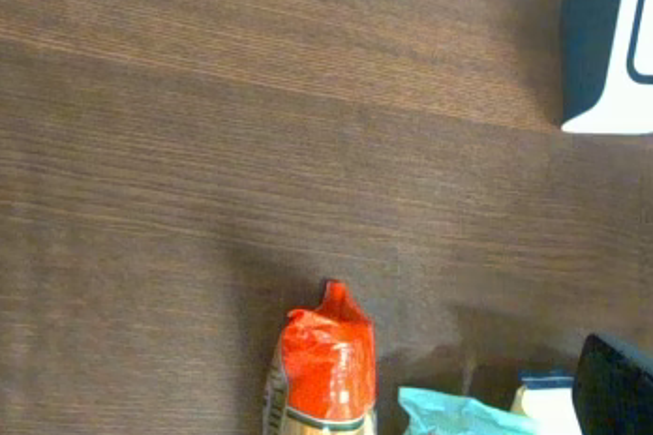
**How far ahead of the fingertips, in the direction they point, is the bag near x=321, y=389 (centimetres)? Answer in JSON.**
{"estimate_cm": 17.2}

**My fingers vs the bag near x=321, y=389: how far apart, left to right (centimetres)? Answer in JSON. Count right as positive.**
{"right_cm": 2.3}

